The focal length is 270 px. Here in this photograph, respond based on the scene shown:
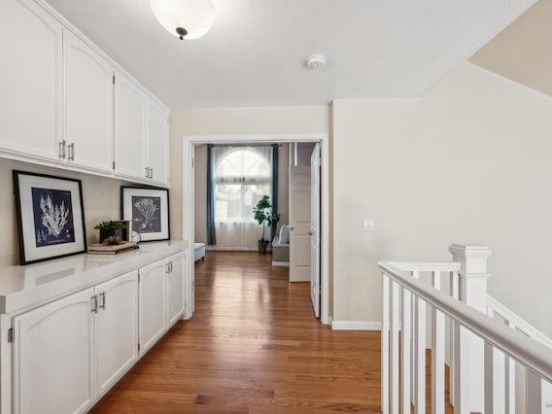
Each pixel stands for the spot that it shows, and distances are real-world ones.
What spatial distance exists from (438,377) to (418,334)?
17 cm

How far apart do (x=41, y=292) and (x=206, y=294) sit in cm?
267

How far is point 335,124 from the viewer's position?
2.82 metres

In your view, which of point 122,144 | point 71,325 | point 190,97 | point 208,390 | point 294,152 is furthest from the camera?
point 294,152

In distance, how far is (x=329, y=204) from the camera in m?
2.95

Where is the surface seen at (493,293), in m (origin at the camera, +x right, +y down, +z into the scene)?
(2.14, 0.86, 2.72)

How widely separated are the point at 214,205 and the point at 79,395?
601 centimetres

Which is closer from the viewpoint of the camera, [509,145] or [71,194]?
[71,194]

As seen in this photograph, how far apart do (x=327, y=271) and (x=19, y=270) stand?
98.1 inches

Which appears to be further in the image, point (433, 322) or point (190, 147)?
point (190, 147)

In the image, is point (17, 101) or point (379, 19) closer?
point (17, 101)

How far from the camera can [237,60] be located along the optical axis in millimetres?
2063

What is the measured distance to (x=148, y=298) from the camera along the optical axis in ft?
7.05

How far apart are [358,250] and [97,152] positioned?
8.05ft

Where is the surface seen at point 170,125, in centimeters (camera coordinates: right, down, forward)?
(-120, -92, 303)

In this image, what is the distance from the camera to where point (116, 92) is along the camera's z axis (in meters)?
2.08

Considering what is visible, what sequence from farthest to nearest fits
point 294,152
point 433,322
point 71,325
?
point 294,152, point 71,325, point 433,322

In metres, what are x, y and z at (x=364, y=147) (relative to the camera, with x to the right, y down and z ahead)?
(0.91, -0.62, 2.81)

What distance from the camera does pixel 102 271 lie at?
1.62m

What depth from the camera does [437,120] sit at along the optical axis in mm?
2788

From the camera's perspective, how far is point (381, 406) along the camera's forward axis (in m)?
1.70

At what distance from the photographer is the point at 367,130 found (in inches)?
111

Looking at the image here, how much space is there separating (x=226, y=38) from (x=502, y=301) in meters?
3.40
